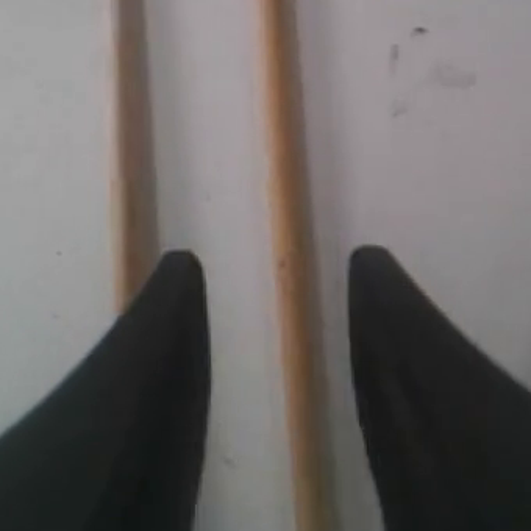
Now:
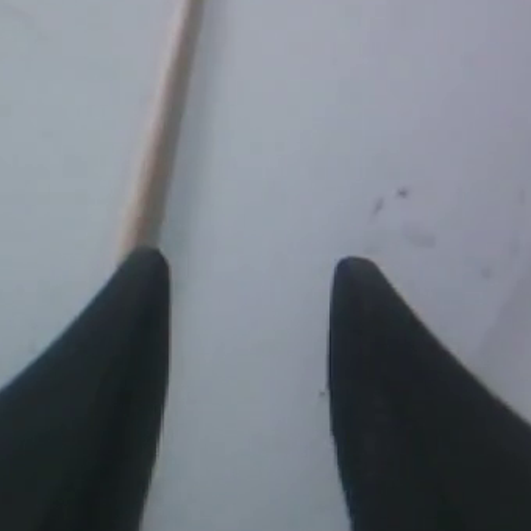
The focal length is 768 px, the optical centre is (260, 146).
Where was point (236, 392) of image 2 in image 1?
[246, 270]
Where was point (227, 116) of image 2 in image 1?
out of view
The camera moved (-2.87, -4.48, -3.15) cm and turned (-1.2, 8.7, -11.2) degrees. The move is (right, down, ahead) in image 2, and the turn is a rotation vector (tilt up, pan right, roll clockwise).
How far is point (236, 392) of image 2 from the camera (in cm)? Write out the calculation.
In image 1: (246, 270)
Lens distortion: small
Without the rotation = (246, 270) rotated by (1.2, -8.7, 11.2) degrees = (106, 239)
Parallax in y = 239 - 392 = -153 px
Pixels from centre = 239 - 146 = 93 px
Depth = (focal length * move down - pixels from centre * move ahead) / parallax = (768 * (-4.48) - 93 * (-3.15)) / (-153) = (-3440.64 - (-292.95)) / (-153) = -3147.69 / (-153) = 20.6 cm
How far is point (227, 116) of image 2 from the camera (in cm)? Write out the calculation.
In image 1: out of view, so can't triangulate
Estimated depth ~ 21.4 cm
